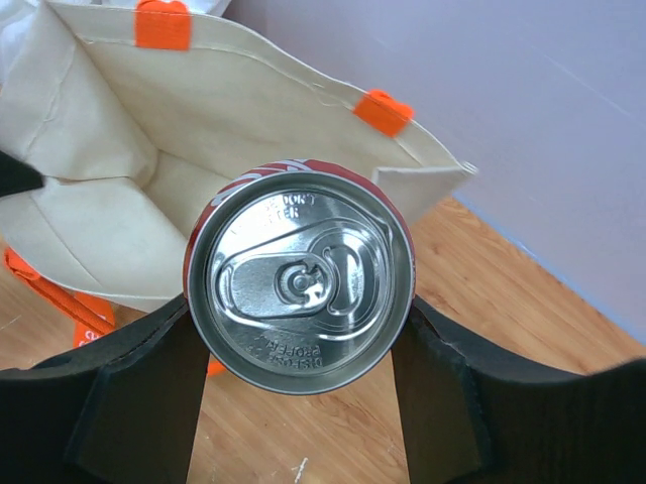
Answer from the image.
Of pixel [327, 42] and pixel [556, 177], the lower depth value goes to pixel [556, 177].
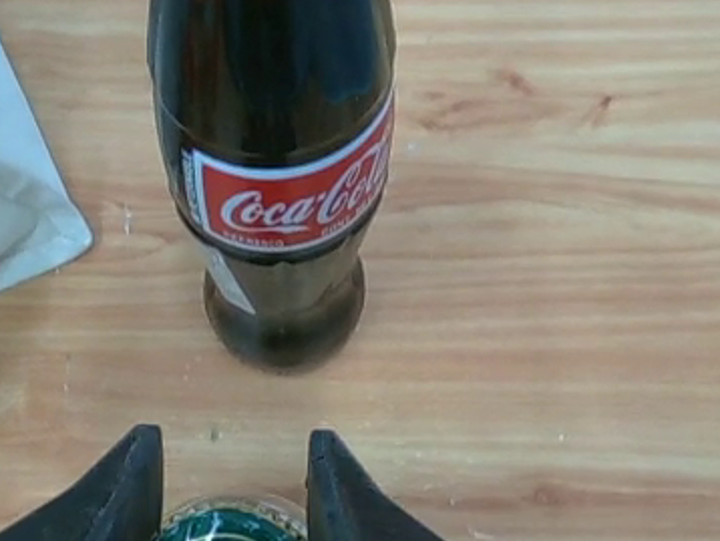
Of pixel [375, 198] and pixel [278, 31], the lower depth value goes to pixel [278, 31].
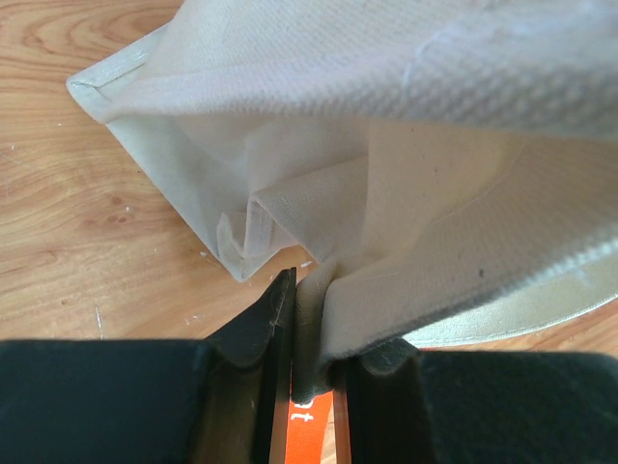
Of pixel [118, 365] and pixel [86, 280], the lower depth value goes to pixel [118, 365].
